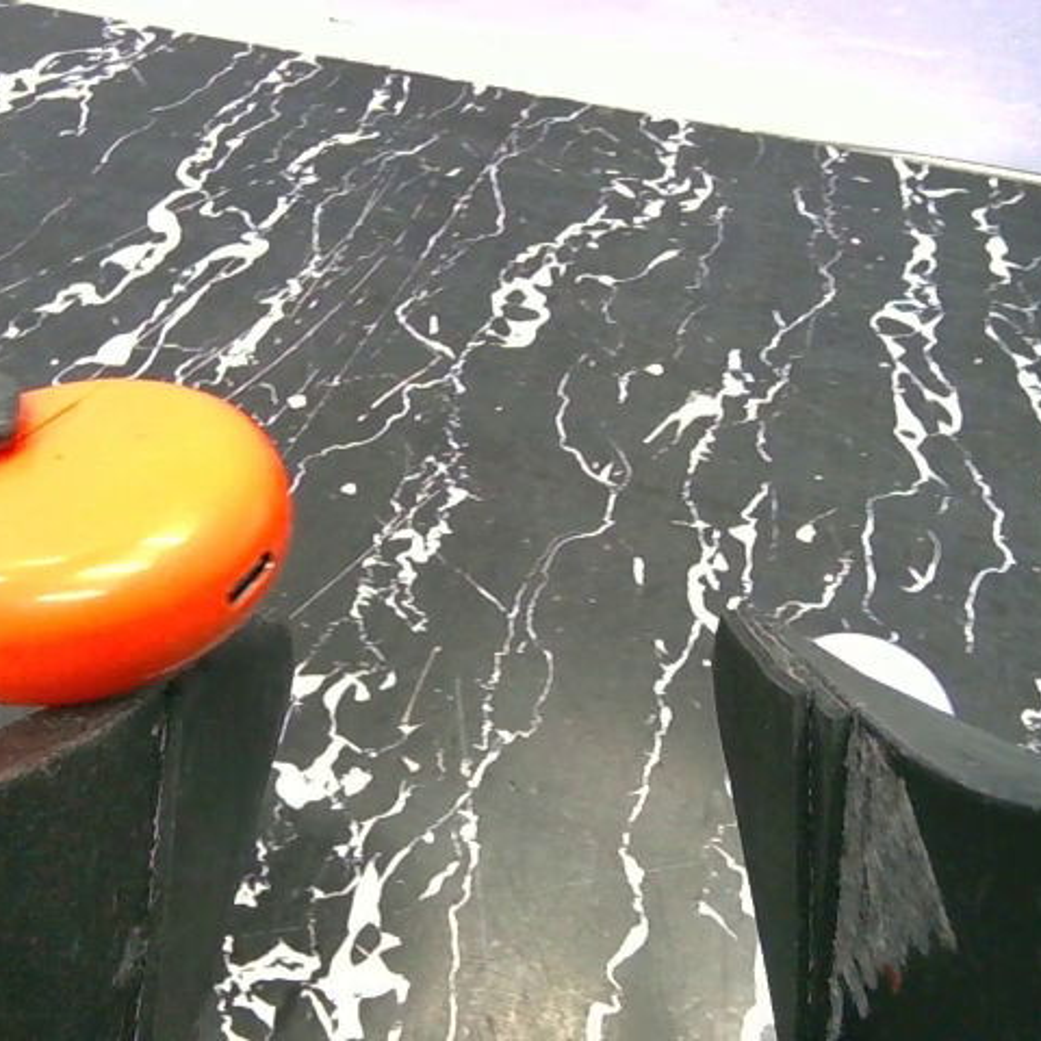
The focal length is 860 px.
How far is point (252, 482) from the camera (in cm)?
10.4
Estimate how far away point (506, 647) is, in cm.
25.7
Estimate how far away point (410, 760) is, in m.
0.235
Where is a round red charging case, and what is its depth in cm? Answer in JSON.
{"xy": [61, 569], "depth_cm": 9.0}
